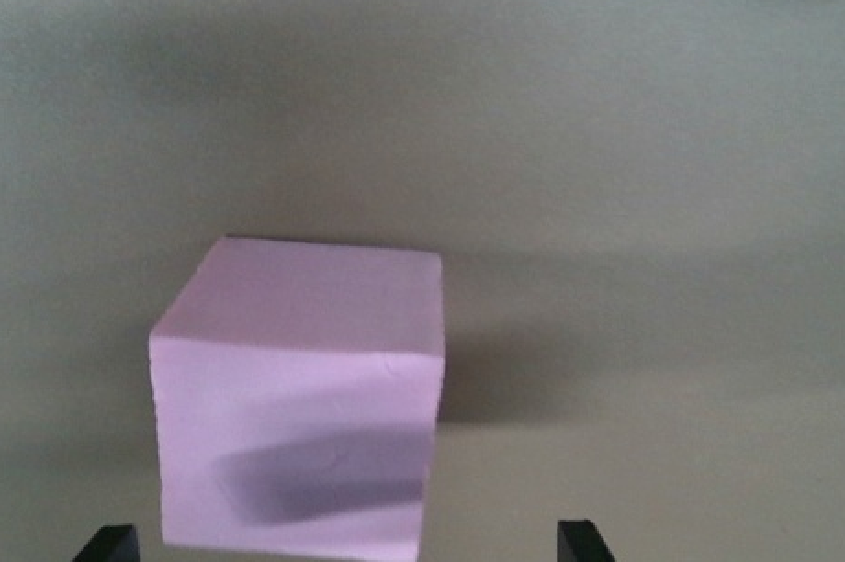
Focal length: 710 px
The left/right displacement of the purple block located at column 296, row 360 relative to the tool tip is 1.1 cm left.
